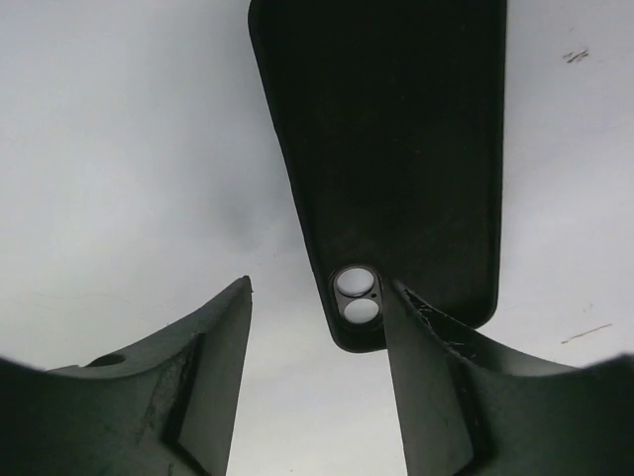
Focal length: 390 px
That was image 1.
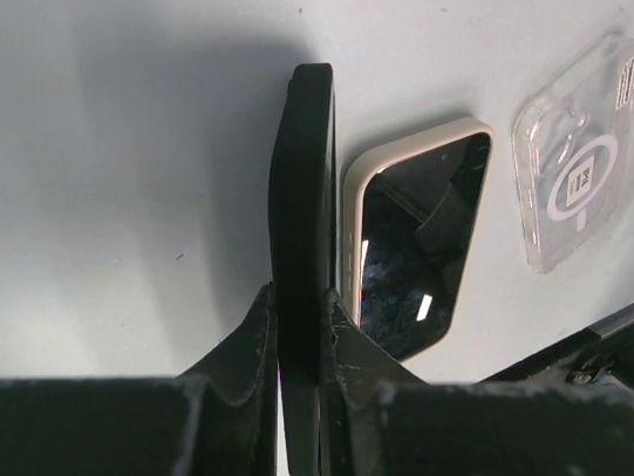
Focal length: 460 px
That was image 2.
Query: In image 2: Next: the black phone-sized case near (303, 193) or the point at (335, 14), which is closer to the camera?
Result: The black phone-sized case near (303, 193).
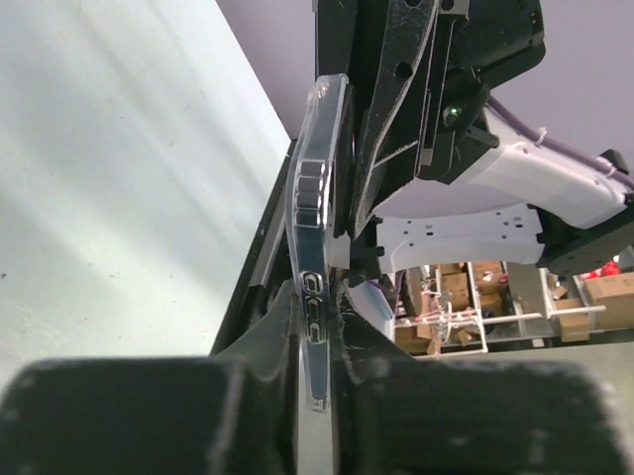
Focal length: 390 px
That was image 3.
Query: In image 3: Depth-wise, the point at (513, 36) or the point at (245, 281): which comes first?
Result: The point at (513, 36).
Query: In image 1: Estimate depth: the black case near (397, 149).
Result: 136 mm.
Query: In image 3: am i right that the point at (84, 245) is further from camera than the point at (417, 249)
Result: No.
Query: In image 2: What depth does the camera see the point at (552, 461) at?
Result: 31 mm.
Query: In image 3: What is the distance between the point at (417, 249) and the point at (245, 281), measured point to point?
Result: 220 mm.
